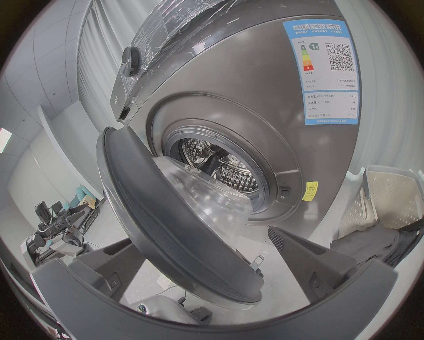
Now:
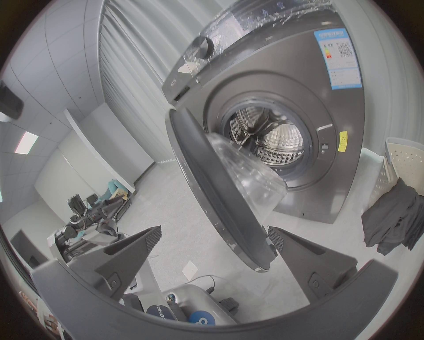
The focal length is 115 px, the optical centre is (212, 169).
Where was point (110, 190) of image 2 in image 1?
[78, 196]
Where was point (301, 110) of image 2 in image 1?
[255, 150]
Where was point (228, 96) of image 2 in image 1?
[168, 122]
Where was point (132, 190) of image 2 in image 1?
[100, 198]
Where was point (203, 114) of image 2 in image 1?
[148, 137]
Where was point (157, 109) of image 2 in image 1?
hidden
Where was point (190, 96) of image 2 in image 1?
[133, 117]
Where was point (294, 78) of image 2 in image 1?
[246, 106]
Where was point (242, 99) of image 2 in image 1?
[183, 128]
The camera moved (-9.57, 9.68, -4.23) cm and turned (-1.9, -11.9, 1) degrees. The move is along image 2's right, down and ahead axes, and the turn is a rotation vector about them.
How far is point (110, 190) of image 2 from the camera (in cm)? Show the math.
Same point in image 1: (78, 196)
Lens distortion: too large to triangulate
Depth by eye ≈ 219.7 cm
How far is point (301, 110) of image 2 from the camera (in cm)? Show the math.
Same point in image 1: (255, 150)
Lens distortion: too large to triangulate
Depth by eye ≈ 20.5 cm
